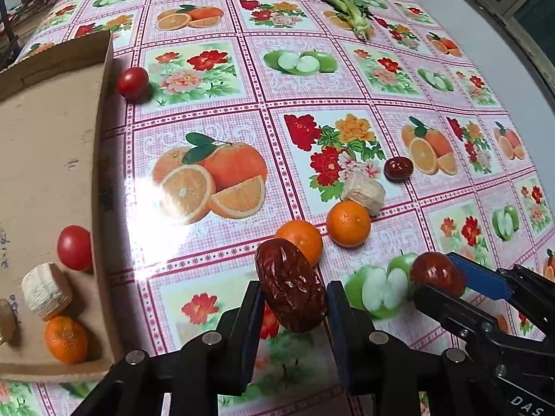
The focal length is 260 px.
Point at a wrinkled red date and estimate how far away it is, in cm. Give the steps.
Location: (291, 287)
Edges: (265, 241), (314, 327)
Span in the image = √((314 − 265)² + (327 − 241)²) = 99 px
Real span ≈ 4.5 cm
Depth = focal length × real span ÷ span in the image = 260 × 4.5 ÷ 99 = 11.8 cm
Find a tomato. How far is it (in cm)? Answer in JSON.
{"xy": [74, 247], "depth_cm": 12.2}
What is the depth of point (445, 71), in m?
0.36
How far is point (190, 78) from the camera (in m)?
0.21
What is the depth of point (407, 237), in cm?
22.4
